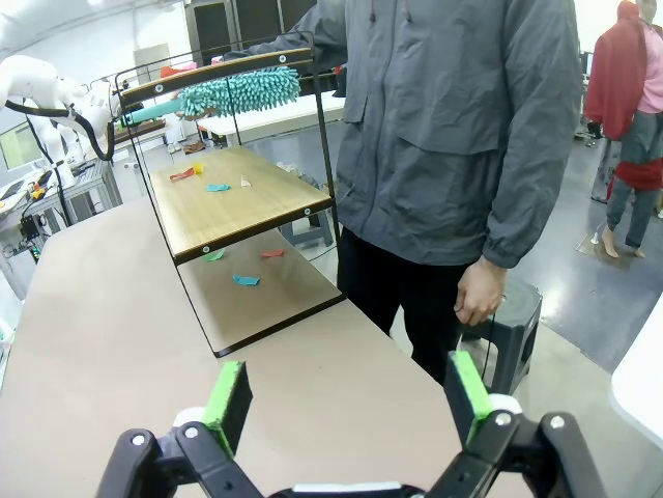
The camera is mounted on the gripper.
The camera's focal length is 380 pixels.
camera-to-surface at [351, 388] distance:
16 inches
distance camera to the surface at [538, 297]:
43 inches
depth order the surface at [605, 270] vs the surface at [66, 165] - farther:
the surface at [66, 165]
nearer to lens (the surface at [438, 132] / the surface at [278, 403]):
the surface at [278, 403]
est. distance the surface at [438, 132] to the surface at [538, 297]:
34 inches
